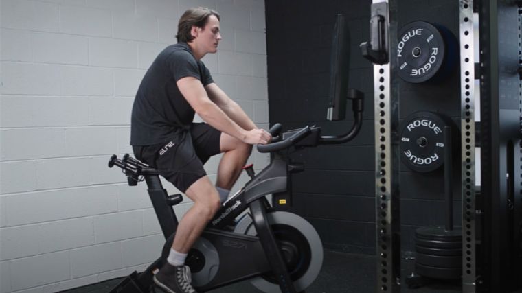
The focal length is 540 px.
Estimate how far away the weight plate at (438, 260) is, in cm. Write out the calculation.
Edges: (415, 259), (461, 262)
True size ≈ 28.3 cm
Size in pixels = sqrt((461 - 415)^2 + (262 - 259)^2) = 46 px
Depth = focal length * true size / size in pixels = 540 * 28.3 / 46 = 332.2 cm
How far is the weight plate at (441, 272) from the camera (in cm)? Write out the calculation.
Edges: (415, 270), (461, 273)
True size ≈ 28.3 cm
Size in pixels = sqrt((461 - 415)^2 + (273 - 270)^2) = 46 px
Depth = focal length * true size / size in pixels = 540 * 28.3 / 46 = 332.2 cm
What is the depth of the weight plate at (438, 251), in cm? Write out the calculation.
Edges: (415, 250), (461, 252)
True size ≈ 28.4 cm
Size in pixels = sqrt((461 - 415)^2 + (252 - 250)^2) = 46 px
Depth = focal length * true size / size in pixels = 540 * 28.4 / 46 = 333.4 cm
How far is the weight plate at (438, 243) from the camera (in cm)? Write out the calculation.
Edges: (415, 243), (461, 245)
True size ≈ 28.7 cm
Size in pixels = sqrt((461 - 415)^2 + (245 - 243)^2) = 46 px
Depth = focal length * true size / size in pixels = 540 * 28.7 / 46 = 336.9 cm
